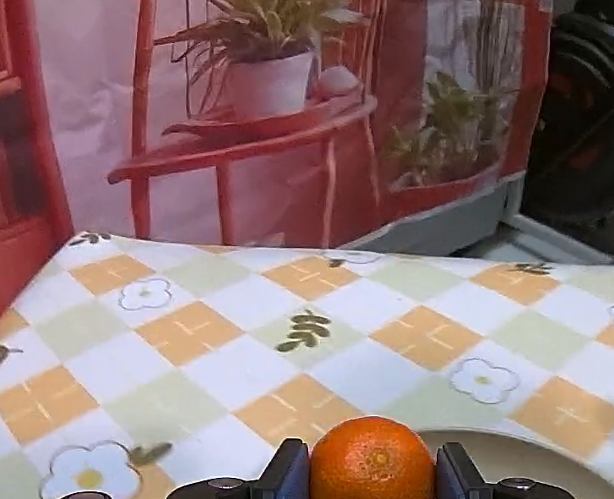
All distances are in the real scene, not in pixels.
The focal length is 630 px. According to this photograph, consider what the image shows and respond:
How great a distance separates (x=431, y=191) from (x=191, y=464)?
0.946m

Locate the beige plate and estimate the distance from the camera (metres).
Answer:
(534,463), 0.283 metres

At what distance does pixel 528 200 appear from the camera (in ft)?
4.865

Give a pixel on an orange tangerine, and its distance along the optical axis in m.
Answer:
[373,481], 0.135 m

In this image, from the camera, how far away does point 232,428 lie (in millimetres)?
339

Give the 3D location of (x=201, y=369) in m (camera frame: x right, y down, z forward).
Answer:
(-0.066, 0.073, 0.384)

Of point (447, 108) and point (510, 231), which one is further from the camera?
point (510, 231)

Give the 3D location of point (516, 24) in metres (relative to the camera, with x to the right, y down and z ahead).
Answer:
(0.401, -0.449, 1.144)

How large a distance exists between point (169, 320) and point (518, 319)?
24.5 cm

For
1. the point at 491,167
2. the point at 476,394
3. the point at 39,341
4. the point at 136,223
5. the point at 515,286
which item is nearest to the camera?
the point at 476,394

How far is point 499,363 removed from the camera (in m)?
0.385

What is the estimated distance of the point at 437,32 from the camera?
1.022 m

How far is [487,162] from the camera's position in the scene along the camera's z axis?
124.8cm

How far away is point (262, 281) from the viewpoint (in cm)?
47.2

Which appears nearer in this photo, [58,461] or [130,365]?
[58,461]

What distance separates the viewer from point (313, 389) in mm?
367

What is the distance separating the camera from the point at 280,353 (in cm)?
39.7

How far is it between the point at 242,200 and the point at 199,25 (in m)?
0.263

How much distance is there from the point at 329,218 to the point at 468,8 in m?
0.454
